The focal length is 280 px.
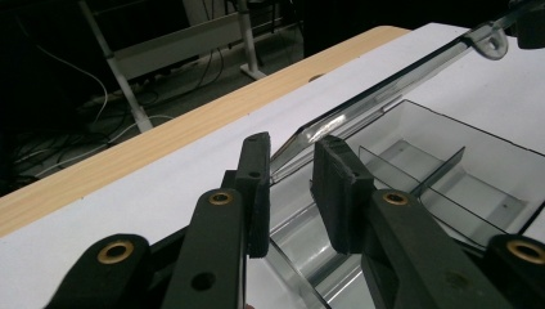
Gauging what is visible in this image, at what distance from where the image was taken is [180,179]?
278 mm

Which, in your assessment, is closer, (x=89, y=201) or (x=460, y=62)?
(x=89, y=201)

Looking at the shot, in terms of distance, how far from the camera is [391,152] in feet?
0.889

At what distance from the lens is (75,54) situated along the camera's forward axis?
144.5 centimetres

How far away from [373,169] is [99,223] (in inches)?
9.83

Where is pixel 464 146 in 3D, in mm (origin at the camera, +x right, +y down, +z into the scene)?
(159, -7, 229)

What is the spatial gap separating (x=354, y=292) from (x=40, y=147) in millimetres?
1862

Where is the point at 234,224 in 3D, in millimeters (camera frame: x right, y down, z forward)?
(-8, 15, 60)

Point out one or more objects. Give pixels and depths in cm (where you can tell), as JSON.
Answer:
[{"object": "open box", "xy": [449, 174], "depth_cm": 24.0}, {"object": "lid", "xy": [386, 90]}]

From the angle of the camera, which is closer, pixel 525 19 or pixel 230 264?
pixel 230 264

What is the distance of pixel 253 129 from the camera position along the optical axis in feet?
1.065

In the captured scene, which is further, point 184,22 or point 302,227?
point 184,22

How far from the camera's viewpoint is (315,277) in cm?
19.0

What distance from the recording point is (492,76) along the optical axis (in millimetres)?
347

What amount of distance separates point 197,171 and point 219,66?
6.122 ft

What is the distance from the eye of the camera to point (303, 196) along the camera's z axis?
0.797 ft

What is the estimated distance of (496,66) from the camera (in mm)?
363

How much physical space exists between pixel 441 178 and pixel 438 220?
0.145 feet
